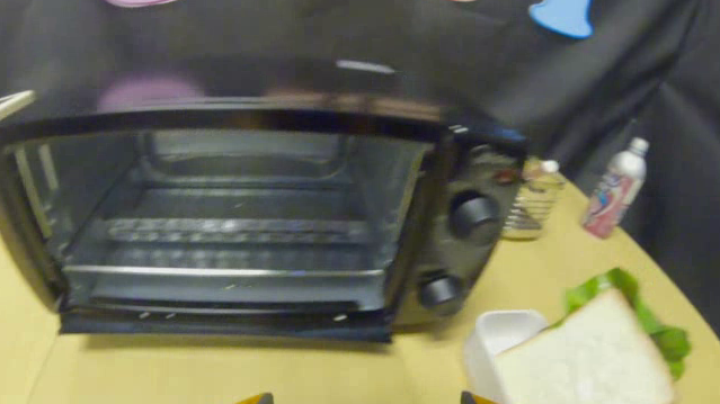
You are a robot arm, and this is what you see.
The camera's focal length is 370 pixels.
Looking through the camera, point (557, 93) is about 73.6 centimetres away.
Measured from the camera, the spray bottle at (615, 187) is 49.1 centimetres away.
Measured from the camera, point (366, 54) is 64.0 centimetres away.
